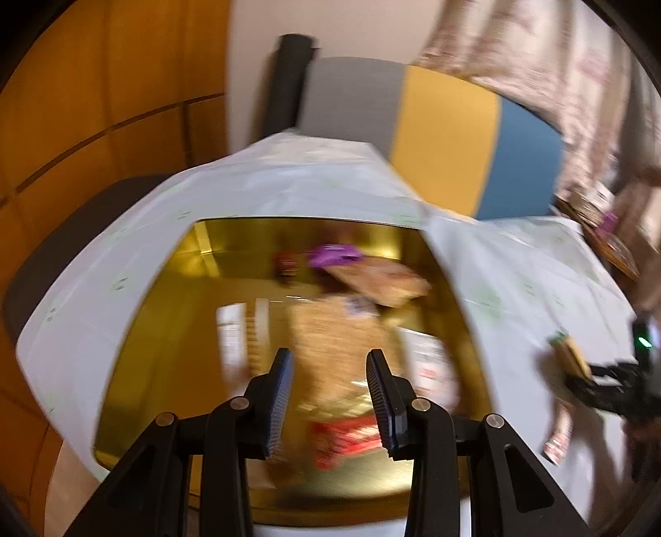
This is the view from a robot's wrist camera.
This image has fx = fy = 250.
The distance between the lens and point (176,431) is 0.06 m.
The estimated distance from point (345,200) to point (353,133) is 0.59 m.
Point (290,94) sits 0.83 m from the camera.
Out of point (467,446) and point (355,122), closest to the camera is point (467,446).
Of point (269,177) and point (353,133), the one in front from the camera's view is point (269,177).
